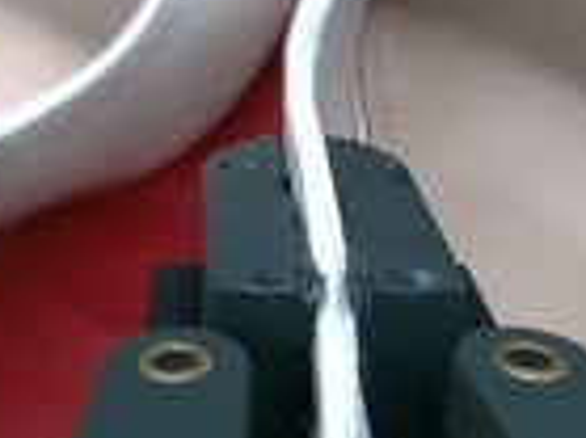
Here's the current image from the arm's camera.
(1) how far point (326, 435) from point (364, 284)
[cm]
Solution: Roughly 1.4 cm.
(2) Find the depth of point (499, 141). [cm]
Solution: I'd say 15.0 cm.
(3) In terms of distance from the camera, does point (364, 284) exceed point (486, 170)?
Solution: Nope.
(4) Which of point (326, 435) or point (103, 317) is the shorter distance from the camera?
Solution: The closer one is point (326, 435).
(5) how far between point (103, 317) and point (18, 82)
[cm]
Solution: Approximately 4.7 cm.
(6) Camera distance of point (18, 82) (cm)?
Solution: 16.3 cm, roughly.
